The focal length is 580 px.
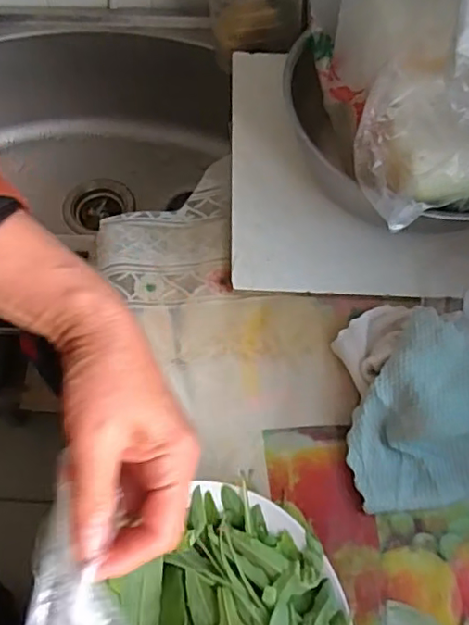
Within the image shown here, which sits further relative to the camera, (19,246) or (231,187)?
(231,187)

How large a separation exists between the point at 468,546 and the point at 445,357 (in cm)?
13.7

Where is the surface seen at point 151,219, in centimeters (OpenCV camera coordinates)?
(-8.3, -9.4, 56.1)

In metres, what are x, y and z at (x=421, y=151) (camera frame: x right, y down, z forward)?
(0.142, -0.126, 0.445)

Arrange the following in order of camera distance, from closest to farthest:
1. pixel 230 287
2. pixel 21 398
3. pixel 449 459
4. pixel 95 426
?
pixel 95 426 → pixel 449 459 → pixel 230 287 → pixel 21 398

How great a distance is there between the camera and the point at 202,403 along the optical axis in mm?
481

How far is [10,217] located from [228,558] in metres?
0.267

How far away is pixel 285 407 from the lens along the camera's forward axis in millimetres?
480

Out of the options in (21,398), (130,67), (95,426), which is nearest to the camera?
(95,426)

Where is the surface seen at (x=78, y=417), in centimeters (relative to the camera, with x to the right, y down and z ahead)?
(-7.6, 4.9, 27.8)

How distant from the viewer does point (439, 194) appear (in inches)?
16.73

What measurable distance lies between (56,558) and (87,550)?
0.044 metres

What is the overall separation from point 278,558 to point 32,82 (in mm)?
782

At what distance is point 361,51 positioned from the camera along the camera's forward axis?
452mm

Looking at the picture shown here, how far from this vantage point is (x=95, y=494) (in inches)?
10.90

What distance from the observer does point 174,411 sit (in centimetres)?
29.5

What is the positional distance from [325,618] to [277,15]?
24.24 inches

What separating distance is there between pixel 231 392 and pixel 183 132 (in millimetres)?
547

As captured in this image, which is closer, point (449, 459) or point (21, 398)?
point (449, 459)

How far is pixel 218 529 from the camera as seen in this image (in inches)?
16.29

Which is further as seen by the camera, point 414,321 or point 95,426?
point 414,321

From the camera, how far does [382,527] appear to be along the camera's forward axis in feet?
1.469

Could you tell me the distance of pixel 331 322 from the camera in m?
0.508
